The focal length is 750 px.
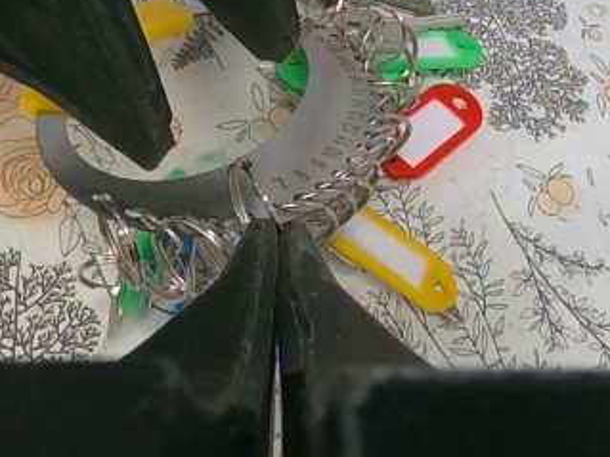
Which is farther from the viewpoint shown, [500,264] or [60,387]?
[500,264]

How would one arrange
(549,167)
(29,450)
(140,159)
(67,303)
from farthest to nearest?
(549,167) > (67,303) > (140,159) > (29,450)

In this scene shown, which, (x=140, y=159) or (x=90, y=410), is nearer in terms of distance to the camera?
(x=90, y=410)

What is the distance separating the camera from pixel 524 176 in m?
0.252

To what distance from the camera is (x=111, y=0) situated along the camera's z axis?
0.415 ft

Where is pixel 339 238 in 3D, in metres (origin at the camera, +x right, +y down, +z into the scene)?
(0.010, 0.002, 0.218)

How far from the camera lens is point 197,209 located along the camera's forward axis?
0.537 feet

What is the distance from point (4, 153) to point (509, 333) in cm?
15.8

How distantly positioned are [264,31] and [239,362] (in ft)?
0.364

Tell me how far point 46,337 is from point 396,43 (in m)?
0.140

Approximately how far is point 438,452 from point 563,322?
0.211 meters

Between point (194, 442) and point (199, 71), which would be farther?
point (199, 71)

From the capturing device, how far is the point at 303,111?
0.200 meters

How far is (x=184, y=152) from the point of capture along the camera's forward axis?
23.0 cm

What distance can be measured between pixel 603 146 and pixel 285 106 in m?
0.113

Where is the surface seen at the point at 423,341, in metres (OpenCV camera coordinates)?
(0.034, 0.032, 0.220)

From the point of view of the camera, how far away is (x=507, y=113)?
0.857 ft

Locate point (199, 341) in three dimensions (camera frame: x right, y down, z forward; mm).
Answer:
(-12, 13, 88)

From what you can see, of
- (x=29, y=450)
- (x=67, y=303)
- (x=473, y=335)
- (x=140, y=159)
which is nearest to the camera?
(x=29, y=450)

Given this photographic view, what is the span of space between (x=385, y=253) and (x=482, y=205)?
44 millimetres

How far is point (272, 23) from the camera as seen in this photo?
17.2 centimetres

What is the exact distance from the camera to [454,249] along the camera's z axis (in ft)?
0.769

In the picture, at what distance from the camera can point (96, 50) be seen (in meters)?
0.131
